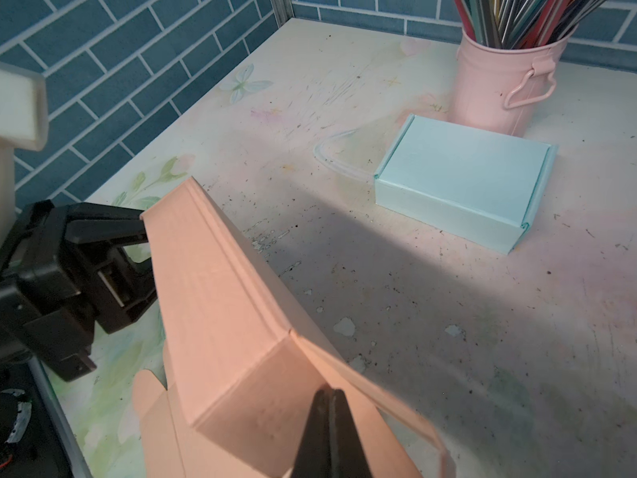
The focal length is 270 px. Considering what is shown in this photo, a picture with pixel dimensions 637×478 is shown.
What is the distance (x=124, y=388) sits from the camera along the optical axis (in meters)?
0.29

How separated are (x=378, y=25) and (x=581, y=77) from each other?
369 mm

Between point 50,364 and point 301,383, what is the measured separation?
0.462 feet

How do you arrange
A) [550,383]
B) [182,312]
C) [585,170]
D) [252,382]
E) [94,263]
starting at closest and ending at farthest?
[252,382] → [182,312] → [94,263] → [550,383] → [585,170]

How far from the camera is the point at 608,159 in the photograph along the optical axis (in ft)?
0.96

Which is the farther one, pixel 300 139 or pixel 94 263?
pixel 300 139

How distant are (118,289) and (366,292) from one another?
21.0 centimetres

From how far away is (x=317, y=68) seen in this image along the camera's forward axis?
1.688 feet

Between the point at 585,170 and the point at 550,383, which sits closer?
the point at 550,383

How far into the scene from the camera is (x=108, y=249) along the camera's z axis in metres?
0.16

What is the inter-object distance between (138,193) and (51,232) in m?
0.34

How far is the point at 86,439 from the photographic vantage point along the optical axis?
27.8 centimetres

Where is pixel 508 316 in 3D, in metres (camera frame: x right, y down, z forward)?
(0.175, 0.066, 0.241)

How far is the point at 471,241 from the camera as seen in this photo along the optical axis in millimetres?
283

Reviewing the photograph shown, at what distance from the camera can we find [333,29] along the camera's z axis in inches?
22.52

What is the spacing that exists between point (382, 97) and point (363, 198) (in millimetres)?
188

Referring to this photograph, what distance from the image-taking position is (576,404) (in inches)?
7.88

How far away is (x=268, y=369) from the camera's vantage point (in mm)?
83

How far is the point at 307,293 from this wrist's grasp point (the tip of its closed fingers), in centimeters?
20.5

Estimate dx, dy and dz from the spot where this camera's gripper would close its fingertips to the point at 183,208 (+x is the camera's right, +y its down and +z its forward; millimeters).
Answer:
(-81, -71, 69)

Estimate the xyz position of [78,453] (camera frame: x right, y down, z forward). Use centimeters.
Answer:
(-24.5, 20.4, 27.3)

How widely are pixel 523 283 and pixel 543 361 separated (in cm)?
6.6

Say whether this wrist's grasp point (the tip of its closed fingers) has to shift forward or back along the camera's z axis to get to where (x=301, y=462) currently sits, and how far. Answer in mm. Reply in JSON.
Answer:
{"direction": "back", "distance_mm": 29}

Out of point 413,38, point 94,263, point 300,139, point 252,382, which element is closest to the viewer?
point 252,382

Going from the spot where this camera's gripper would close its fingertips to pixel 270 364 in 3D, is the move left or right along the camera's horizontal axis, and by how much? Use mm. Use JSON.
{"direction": "left", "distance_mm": 17}

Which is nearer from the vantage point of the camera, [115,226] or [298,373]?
[298,373]

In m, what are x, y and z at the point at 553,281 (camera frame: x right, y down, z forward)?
(0.222, 0.037, 0.246)
